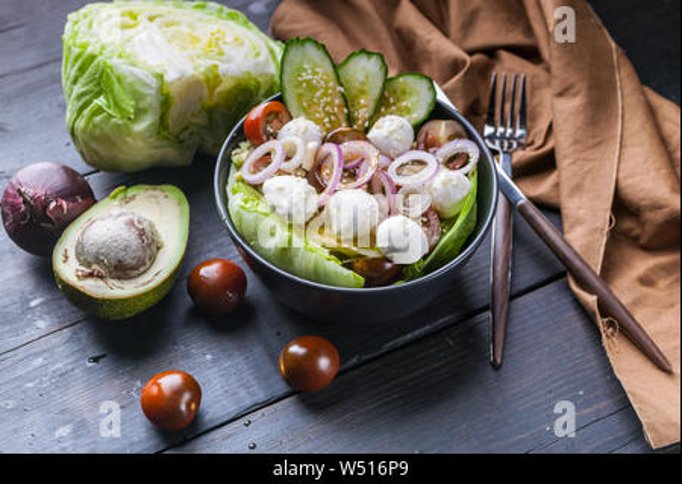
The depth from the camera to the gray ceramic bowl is 56 cm.
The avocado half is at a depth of 60 cm.
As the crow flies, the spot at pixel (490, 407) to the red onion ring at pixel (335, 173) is 16 cm.
